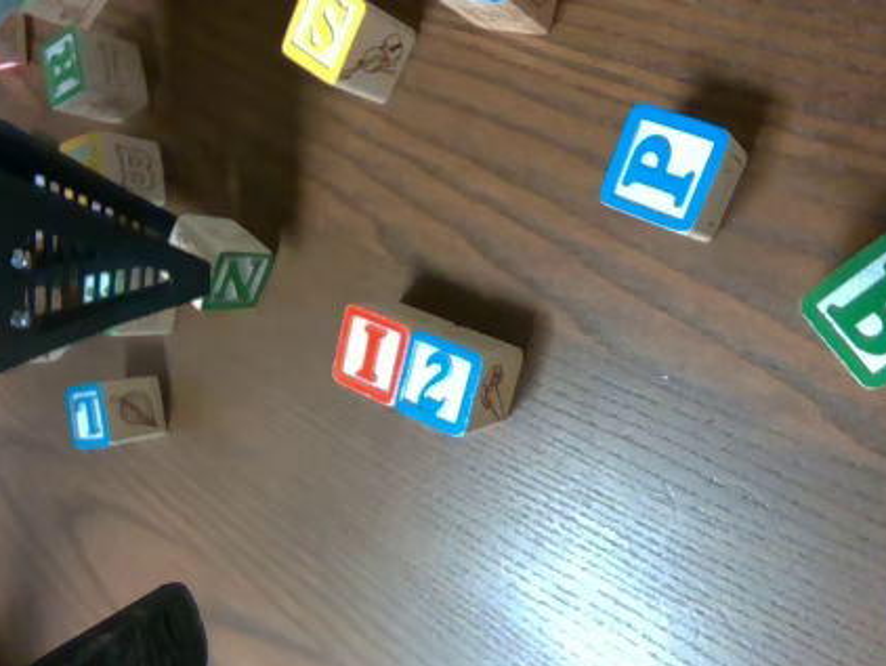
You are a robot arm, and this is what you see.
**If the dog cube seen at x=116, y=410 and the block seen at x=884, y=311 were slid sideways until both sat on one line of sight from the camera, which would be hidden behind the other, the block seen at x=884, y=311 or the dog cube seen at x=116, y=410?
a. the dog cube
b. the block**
a.

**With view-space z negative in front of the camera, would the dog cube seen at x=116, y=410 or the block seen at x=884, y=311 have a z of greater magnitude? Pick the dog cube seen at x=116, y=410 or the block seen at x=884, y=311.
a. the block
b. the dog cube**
b.

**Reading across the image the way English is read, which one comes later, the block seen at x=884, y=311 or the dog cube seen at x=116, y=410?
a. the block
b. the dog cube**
a.

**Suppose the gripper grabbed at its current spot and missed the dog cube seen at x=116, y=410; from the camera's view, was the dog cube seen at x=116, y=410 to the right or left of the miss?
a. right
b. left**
b.

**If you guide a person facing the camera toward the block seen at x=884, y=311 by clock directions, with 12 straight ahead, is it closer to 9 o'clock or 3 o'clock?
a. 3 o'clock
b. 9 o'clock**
b.

